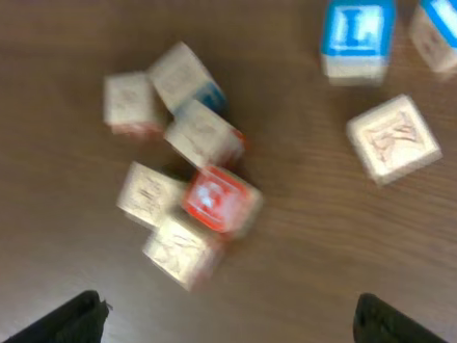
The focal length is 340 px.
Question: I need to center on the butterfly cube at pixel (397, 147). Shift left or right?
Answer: Right.

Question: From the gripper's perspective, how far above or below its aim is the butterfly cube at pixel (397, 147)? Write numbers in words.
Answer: Two centimetres up.

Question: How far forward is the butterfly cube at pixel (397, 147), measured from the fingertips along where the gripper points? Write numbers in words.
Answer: Nine centimetres.

